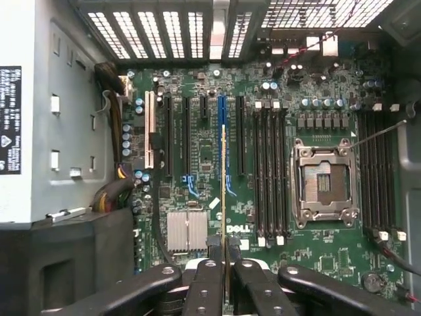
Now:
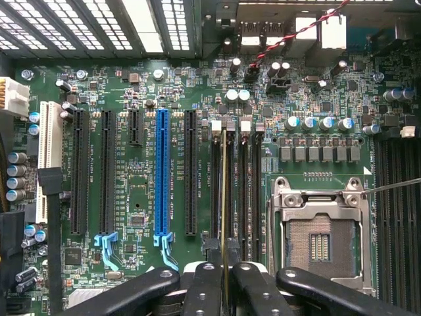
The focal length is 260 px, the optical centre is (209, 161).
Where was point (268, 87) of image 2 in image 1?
[288, 81]
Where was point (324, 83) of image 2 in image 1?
[324, 78]
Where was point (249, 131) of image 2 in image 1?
[278, 108]
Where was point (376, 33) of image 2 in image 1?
[358, 44]
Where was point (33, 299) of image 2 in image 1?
[139, 220]
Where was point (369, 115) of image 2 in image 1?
[354, 98]
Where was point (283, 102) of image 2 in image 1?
[298, 90]
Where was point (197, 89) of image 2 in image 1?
[242, 83]
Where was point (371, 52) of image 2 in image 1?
[355, 57]
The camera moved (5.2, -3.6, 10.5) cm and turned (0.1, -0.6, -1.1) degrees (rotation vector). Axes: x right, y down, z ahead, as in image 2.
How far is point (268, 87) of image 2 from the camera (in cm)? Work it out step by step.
In image 1: (288, 81)
Lens distortion: small
Without the rotation = (288, 81) rotated by (-0.1, 0.6, 1.1) degrees = (292, 83)
Shift in x = 292 - 268 = 24 px
Pixels from centre = 292 - 209 = 83 px
Depth = (focal length * move right - pixels from centre * move ahead) / shift = (260 * 5.2 - 83 * 10.5) / 24 = (1352 - 871.5) / 24 = 480.5 / 24 = 20.0 cm
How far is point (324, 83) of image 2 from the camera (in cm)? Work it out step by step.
In image 1: (324, 78)
Lens distortion: small
Without the rotation = (324, 78) rotated by (-0.1, 0.6, 1.1) degrees = (329, 80)
Shift in x = 329 - 324 = 5 px, too small to triangulate
Depth by eye ~ 18.7 cm
